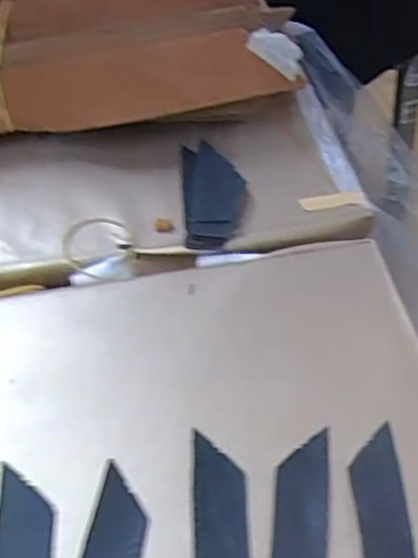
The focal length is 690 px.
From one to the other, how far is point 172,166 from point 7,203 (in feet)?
0.309

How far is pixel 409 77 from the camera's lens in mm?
945

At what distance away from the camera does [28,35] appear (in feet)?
1.298

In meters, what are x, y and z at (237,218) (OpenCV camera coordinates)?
(0.016, -0.033, 0.378)

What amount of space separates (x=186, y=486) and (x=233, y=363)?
0.066 metres

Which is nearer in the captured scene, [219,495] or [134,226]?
[219,495]

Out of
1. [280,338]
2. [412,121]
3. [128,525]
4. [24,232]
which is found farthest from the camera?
[412,121]

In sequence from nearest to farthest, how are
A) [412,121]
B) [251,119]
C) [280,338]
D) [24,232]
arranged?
1. [280,338]
2. [24,232]
3. [251,119]
4. [412,121]

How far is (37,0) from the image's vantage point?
402mm

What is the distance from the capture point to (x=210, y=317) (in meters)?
0.347

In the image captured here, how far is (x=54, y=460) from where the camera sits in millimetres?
294

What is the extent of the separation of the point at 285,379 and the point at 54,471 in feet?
0.361

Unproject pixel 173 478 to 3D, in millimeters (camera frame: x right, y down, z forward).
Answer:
(-15, 84, 287)

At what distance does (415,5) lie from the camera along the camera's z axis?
0.829 metres

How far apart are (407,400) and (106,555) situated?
148mm

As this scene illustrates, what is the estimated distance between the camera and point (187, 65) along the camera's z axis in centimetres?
39.5

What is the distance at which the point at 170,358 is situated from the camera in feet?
1.089

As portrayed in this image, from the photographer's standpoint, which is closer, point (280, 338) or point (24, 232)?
point (280, 338)

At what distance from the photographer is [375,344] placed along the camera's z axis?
33.2 centimetres

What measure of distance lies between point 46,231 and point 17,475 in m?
0.137

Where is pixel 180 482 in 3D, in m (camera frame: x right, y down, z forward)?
(-0.012, 0.085, 0.286)

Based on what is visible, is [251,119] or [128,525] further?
[251,119]

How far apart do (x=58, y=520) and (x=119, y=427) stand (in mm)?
46
